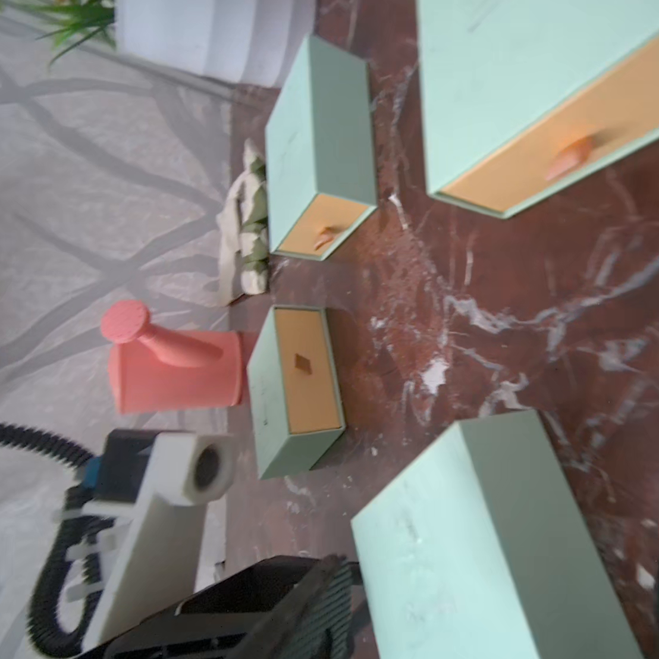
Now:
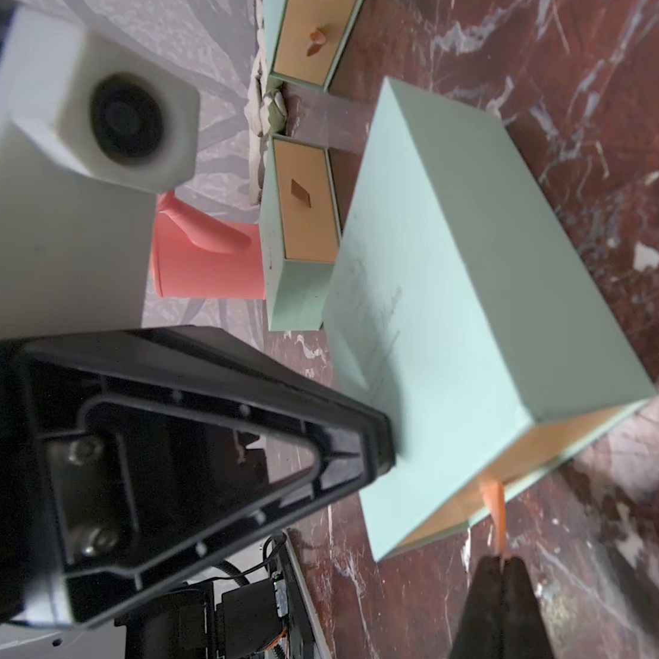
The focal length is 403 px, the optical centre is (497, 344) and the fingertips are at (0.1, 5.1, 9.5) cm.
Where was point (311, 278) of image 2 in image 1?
[313, 443]
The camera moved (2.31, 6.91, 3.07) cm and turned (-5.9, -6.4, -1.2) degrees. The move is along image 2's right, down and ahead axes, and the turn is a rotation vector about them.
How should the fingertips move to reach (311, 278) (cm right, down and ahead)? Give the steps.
Match in image 1: (313, 443)
Lens distortion: small, but non-square pixels can throw off triangulation
Estimated depth: about 25.5 cm
Right of the camera: about -11.8 cm
Down from the camera: about -3.9 cm
Offset = (right, down, depth) - fingertips = (-11.8, -3.9, 25.5) - (0.1, 5.1, 9.5) = (-11.9, -9.0, 16.0) cm
If I closed now, would that point be between the fingertips? no
